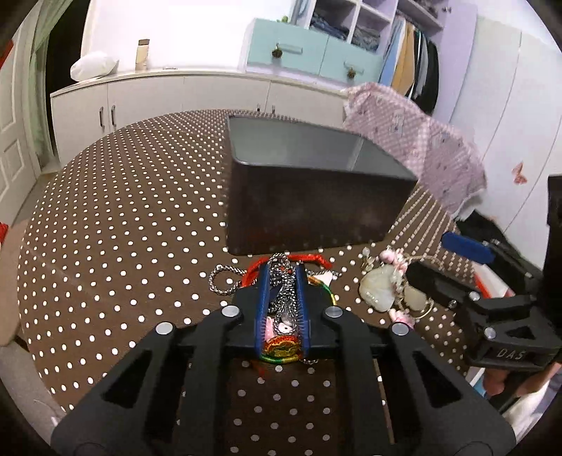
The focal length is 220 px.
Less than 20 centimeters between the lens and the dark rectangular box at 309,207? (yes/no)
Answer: yes
